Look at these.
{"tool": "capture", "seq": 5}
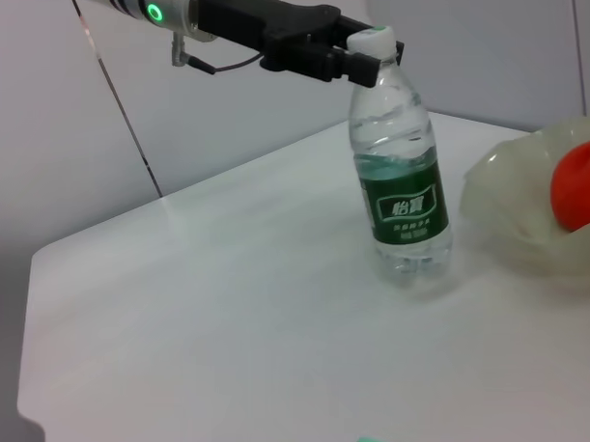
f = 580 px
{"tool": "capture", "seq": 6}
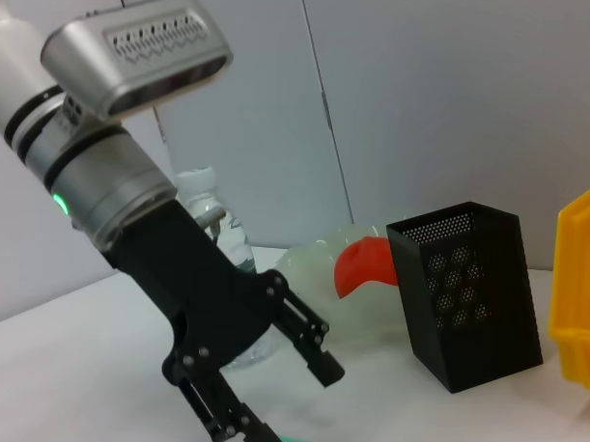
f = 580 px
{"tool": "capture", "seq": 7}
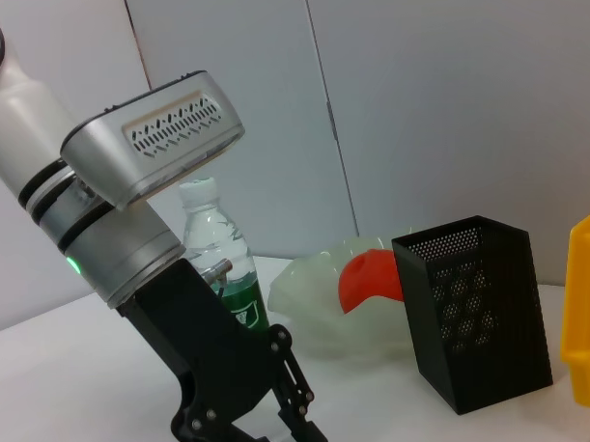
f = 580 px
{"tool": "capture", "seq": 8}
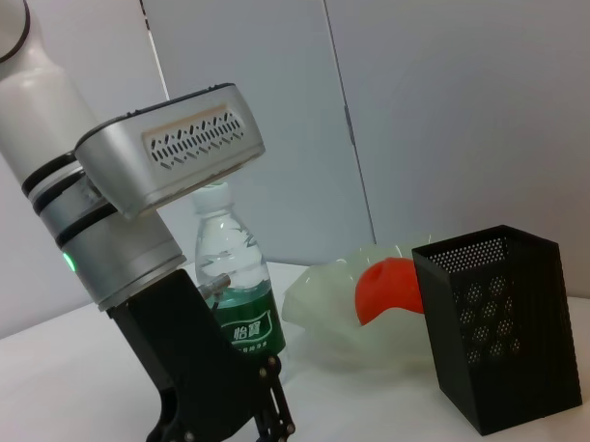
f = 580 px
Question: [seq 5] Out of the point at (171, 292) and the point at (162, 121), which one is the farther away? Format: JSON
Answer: {"value": "point at (162, 121)"}

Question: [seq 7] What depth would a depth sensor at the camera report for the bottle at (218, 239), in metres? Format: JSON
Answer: {"value_m": 0.493}

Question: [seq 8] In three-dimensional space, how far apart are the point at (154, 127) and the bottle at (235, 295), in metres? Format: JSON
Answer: {"value_m": 0.220}

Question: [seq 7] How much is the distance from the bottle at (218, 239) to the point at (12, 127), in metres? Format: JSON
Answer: {"value_m": 0.198}

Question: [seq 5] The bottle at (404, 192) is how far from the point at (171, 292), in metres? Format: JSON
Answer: {"value_m": 0.278}

